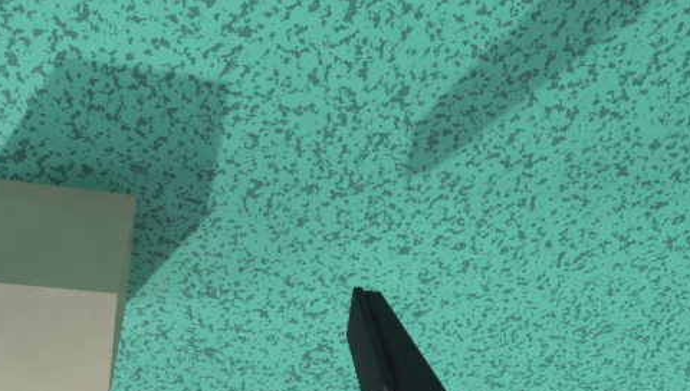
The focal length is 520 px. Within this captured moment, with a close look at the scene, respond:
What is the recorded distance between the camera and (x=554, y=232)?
0.127 meters

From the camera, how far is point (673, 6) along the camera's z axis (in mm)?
104

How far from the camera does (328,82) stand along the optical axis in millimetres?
95

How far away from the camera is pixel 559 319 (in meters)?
0.143

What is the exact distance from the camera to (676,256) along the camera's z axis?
0.140m

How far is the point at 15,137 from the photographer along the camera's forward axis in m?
0.084

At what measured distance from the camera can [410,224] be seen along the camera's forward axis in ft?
0.381

